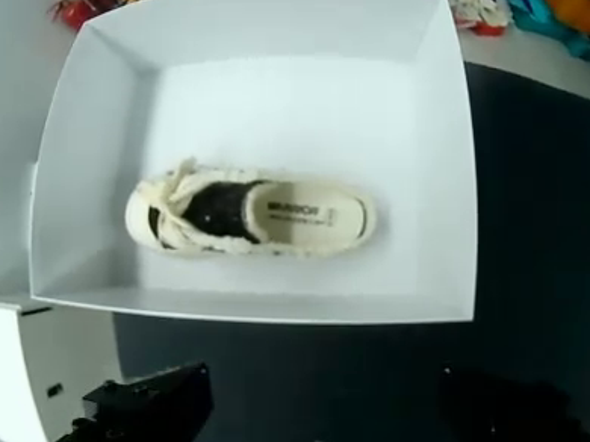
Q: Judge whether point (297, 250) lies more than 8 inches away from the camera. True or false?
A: true
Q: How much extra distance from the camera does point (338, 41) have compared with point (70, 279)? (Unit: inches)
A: 2.1 inches
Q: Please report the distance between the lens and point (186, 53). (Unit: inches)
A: 14.0 inches
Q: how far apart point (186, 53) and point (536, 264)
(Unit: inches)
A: 20.4 inches
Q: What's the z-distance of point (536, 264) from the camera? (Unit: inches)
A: 12.5 inches
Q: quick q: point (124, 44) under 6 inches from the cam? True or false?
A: false
